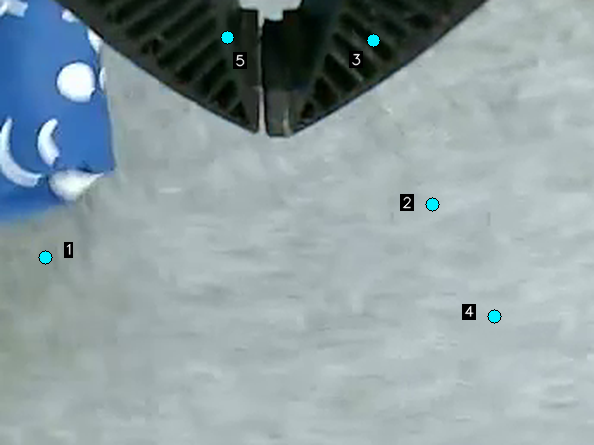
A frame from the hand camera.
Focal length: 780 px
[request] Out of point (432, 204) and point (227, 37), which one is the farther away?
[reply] point (432, 204)
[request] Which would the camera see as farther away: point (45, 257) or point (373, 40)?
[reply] point (45, 257)
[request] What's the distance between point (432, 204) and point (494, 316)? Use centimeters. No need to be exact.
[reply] approximately 5 centimeters
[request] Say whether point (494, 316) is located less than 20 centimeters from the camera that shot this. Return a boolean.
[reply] false
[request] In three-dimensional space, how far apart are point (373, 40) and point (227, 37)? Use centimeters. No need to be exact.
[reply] approximately 2 centimeters
